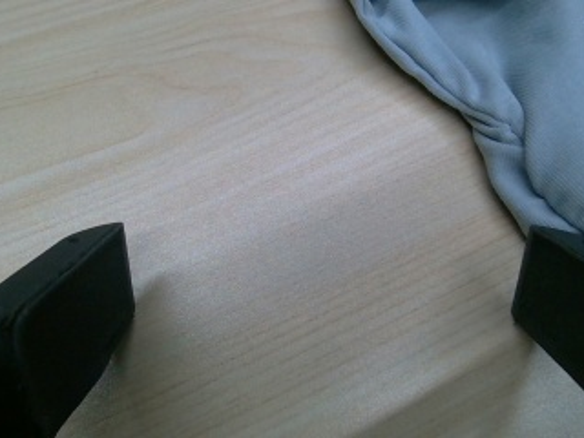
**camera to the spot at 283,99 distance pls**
0.125 meters.

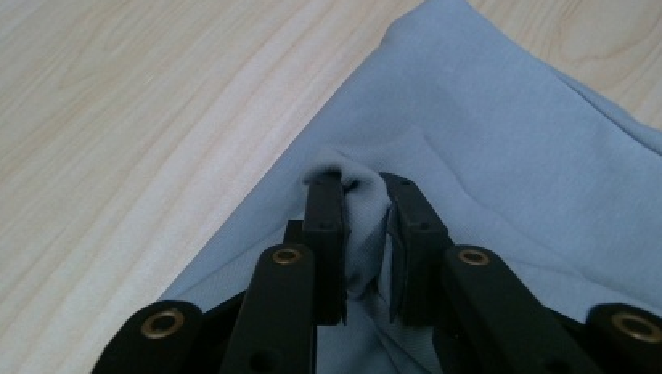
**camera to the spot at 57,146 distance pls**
0.147 meters.

